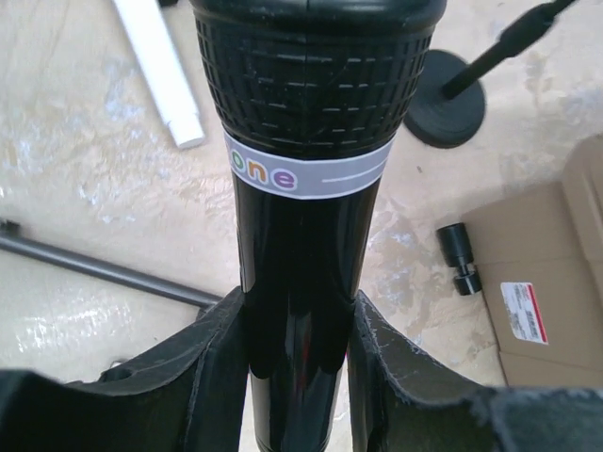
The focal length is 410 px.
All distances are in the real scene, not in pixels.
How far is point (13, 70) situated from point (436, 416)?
0.413 meters

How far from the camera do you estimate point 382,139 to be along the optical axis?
0.074m

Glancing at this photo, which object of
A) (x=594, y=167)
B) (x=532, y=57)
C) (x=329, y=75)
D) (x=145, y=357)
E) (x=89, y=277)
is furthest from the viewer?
(x=532, y=57)

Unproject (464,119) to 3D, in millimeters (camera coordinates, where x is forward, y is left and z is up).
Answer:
(424, -175, 114)

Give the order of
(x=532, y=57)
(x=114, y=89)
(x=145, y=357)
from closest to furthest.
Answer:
(x=145, y=357) < (x=114, y=89) < (x=532, y=57)

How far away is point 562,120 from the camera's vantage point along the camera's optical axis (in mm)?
483

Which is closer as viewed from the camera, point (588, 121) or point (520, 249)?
point (520, 249)

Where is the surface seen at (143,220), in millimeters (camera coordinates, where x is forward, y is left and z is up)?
(345, 131, 4)

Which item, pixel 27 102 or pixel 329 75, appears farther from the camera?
pixel 27 102

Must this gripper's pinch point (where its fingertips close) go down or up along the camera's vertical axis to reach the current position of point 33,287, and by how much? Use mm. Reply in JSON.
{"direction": "down", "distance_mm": 22}

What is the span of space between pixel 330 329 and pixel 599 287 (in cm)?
24.7

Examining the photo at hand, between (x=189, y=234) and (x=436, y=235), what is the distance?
0.243 meters

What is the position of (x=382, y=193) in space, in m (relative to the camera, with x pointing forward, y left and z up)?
(0.404, -0.081, 0.033)

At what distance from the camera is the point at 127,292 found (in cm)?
33.2

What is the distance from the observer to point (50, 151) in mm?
336

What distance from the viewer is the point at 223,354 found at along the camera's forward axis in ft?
0.316

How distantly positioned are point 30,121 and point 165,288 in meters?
0.175

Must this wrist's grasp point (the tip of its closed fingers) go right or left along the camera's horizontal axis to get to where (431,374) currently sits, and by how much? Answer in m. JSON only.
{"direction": "right", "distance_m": 0.024}

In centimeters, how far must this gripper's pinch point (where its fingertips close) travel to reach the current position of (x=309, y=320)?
4.8

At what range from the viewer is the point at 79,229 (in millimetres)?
332

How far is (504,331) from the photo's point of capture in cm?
38.4

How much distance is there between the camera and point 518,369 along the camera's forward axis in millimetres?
375

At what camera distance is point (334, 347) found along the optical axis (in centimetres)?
11.1

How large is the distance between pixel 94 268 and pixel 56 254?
0.028 metres

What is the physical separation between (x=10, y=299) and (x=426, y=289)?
1.163ft

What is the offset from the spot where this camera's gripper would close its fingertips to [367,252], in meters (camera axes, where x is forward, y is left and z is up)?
(0.242, -0.065, 0.000)

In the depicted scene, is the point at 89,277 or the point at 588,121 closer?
the point at 89,277
